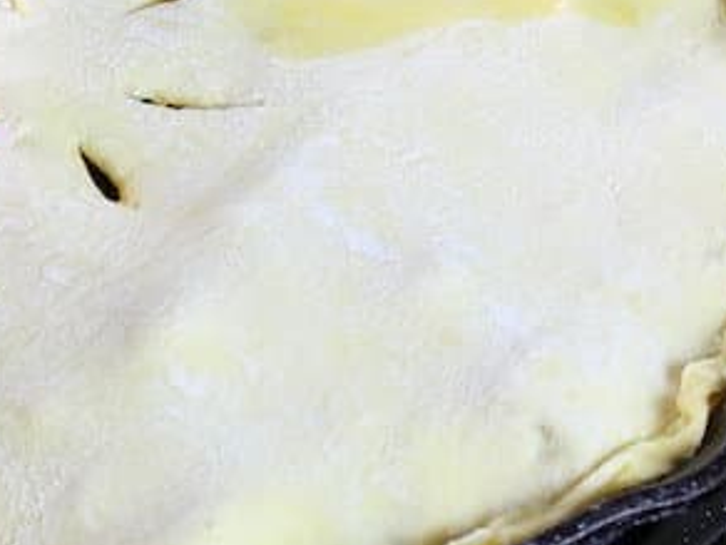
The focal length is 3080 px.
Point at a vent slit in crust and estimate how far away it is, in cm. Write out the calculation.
Pixel: (187, 103)
Opposite edges: (128, 95), (259, 105)
Span in the image = √((259 - 128)² + (105 - 95)²) = 131 px
Real span ≈ 2.5 cm
Distance = focal length · real span / span in the image = 3080 · 2.5 / 131 = 58.8 cm
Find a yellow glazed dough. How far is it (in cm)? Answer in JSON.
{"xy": [78, 133], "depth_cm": 57.5}
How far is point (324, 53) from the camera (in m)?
0.591
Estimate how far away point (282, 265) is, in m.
0.554
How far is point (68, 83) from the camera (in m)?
0.583
